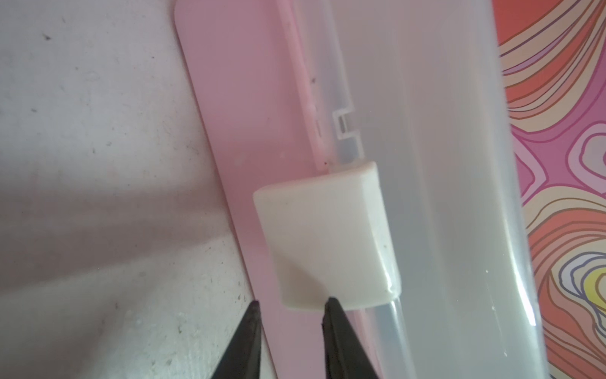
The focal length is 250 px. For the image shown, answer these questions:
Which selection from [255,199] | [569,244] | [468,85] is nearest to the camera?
[468,85]

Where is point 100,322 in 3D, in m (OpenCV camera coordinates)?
(-0.071, 0.043, 0.089)

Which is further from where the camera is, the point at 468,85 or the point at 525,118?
the point at 525,118

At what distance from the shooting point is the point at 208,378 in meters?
0.126

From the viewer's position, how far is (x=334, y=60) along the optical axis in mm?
79

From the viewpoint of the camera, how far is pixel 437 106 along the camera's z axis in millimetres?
76

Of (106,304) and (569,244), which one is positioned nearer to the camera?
(106,304)

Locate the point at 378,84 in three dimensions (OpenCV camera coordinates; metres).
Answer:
(0.023, -0.030, 0.078)

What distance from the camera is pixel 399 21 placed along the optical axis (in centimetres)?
7.1

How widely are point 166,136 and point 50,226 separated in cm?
5.2

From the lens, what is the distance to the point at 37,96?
3.01 inches

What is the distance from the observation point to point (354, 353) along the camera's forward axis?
7.2cm

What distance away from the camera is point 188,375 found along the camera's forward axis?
11.7 cm

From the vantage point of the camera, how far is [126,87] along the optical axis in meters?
0.100

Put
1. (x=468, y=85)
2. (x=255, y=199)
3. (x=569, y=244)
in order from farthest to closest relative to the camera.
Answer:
(x=569, y=244) > (x=255, y=199) > (x=468, y=85)

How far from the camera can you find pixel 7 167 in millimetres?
70

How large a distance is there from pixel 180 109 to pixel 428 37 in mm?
109

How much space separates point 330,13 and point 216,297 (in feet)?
0.427

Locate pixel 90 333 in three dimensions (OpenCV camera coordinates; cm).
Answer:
(-7.2, 4.5, 8.6)

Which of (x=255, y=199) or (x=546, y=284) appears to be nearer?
(x=255, y=199)

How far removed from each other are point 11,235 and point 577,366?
0.832 metres

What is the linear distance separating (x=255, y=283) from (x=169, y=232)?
0.060m

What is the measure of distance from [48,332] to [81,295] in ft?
0.036
